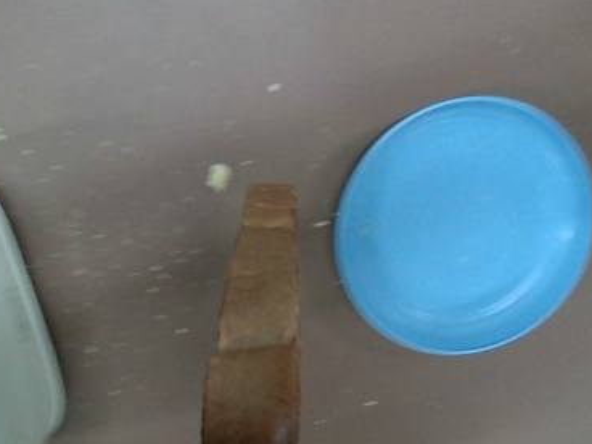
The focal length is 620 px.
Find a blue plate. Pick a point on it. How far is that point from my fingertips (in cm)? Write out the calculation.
Where the fingertips would meet: at (254, 441), depth ~ 16.4 cm
Blue plate: at (465, 227), depth ~ 48.1 cm
Ahead = object depth - fingertip depth = 48.1 - 16.4 = 31.7 cm
Right of the fingertips ~ 14.3 cm
Down from the fingertips ~ -4.6 cm
Total distance = sqrt(ahead**2 + right**2 + down**2) = sqrt(31.7**2 + 14.3**2 + (-4.6)**2) = 35.1 cm
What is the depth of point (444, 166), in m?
0.466
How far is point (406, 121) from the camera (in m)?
0.432
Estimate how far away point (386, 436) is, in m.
0.524
